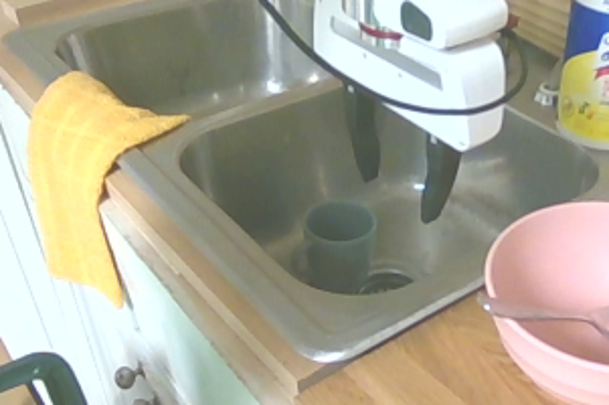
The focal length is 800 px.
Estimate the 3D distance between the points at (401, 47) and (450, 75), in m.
0.066
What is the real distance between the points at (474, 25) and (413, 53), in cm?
6.4
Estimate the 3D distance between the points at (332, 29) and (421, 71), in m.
0.113
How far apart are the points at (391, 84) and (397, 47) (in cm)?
3.1
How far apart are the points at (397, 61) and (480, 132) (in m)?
0.089
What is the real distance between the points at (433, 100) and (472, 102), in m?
0.038
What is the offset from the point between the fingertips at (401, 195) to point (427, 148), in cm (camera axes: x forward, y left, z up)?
-7.9, -2.1, 3.3
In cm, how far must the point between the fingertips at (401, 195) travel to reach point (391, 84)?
12.0
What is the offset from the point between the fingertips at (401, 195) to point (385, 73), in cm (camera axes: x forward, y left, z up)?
-8.4, 1.2, 9.1
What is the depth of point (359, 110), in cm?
68.3
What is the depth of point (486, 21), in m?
0.539
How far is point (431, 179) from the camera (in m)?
0.634
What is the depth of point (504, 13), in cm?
54.9
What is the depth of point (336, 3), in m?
0.634
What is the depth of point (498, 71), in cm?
55.8
